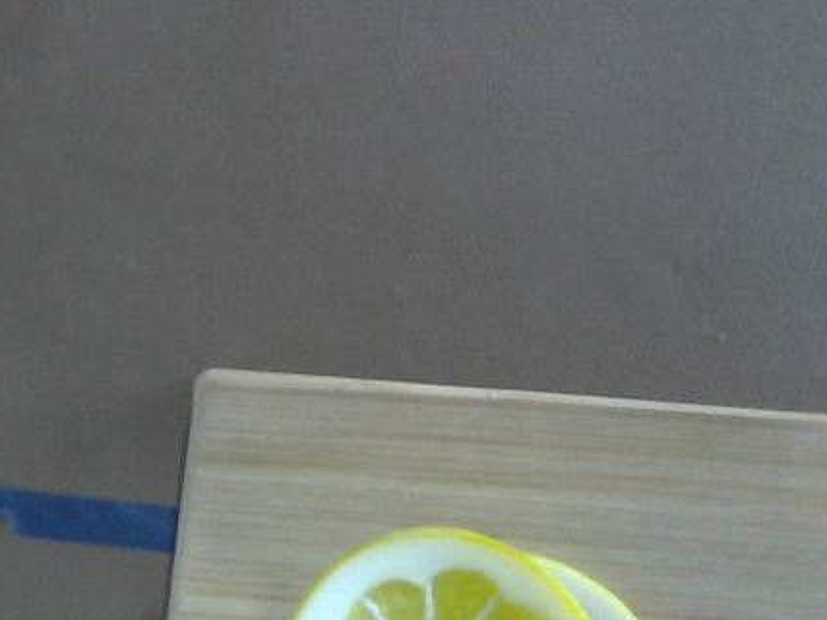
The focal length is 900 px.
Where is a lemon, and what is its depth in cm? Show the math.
Position in the image: (423, 599)
Edges: (306, 597), (572, 597)
Apparent size = 572 − 306 = 266 px
Physical size ≈ 4.0 cm
Depth = focal length × physical size / apparent size = 900 × 4.0 / 266 = 13.5 cm
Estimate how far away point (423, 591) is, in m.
0.137
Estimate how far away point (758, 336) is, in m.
0.213
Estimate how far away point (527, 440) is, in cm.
19.4
